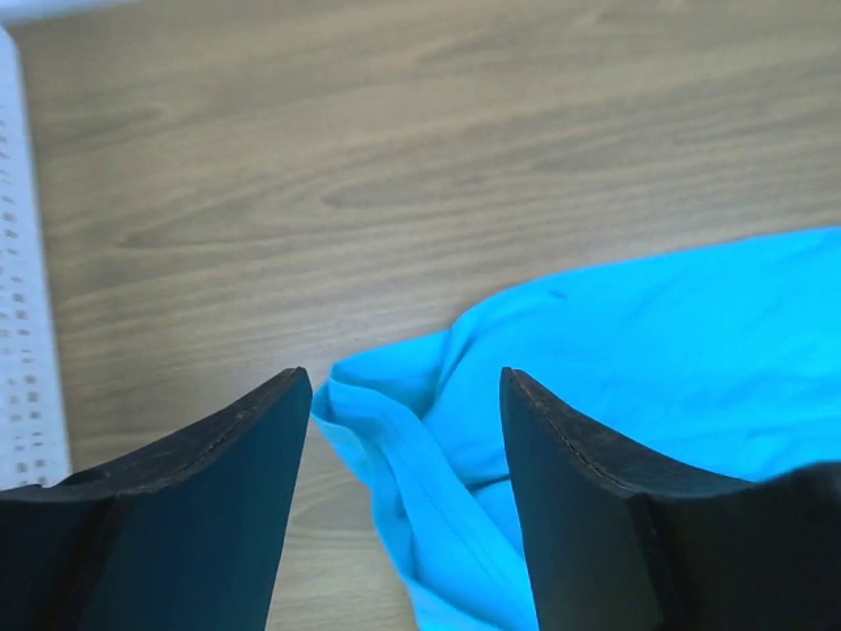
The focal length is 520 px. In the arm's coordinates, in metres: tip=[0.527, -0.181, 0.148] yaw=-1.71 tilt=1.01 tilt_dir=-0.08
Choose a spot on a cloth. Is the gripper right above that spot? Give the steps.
Cloth: at (702, 351)
Going straight down, the gripper lands at: (434, 381)
Offset right in the image ≈ 0.135 m
Offset up in the image ≈ 0.014 m
Image right, in the arm's axes = (cos(yaw), sin(yaw)) = (cos(-1.71), sin(-1.71)) = (-0.139, -0.990)
Image up, in the arm's axes = (-sin(yaw), cos(yaw)) = (0.990, -0.139)
Move = offset right · image right + offset up · image up = 0.135 · (-0.139, -0.990) + 0.014 · (0.990, -0.139) = (-0.005, -0.136) m
Goal = tip + move = (0.527, -0.181) + (-0.005, -0.136) = (0.522, -0.317) m
Length of the move = √((-0.005)² + (-0.136)²) = 0.136 m
Lined up (within 0.02 m)? 0.136 ≥ 0.02, so no
